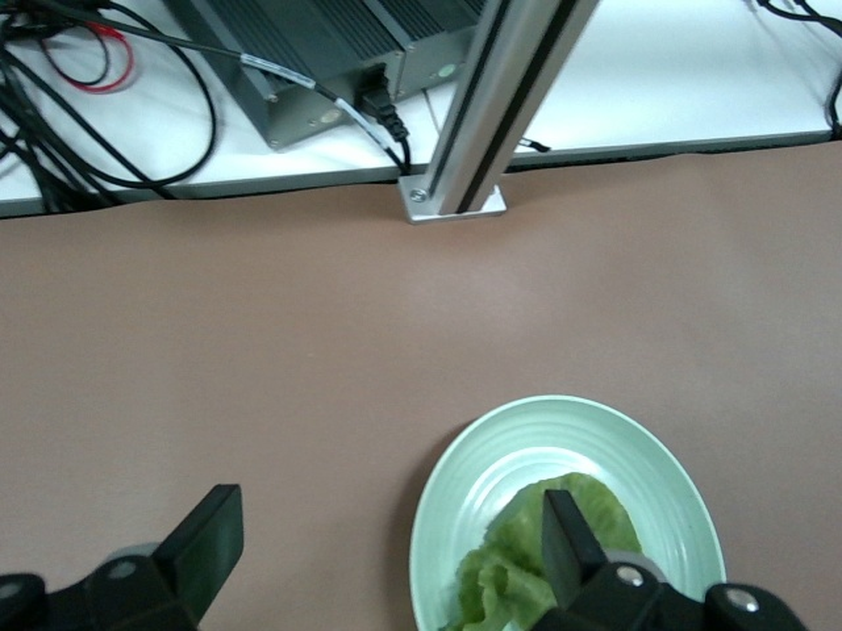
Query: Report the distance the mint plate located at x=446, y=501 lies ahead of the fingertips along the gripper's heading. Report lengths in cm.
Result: 13.5 cm more.
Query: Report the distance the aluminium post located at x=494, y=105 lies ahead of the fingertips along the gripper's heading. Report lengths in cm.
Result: 14.4 cm more.
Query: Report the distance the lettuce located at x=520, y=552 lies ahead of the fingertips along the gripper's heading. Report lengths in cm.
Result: 12.6 cm more.
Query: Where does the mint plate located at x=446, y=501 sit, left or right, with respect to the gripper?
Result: Right, judging by the image.
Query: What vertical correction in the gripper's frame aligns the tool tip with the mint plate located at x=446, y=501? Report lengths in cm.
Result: The up/down offset of the mint plate located at x=446, y=501 from the tool axis, in the gripper's own frame, is 5.7 cm down.
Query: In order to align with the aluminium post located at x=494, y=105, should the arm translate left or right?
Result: I'm going with right.
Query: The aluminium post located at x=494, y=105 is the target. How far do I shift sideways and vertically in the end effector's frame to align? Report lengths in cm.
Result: Go 5.0 cm to the right and 17.4 cm up.
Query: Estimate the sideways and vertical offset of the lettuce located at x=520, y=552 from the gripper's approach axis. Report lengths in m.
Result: The alignment correction needed for the lettuce located at x=520, y=552 in the end effector's frame is 0.066 m to the right and 0.085 m down.
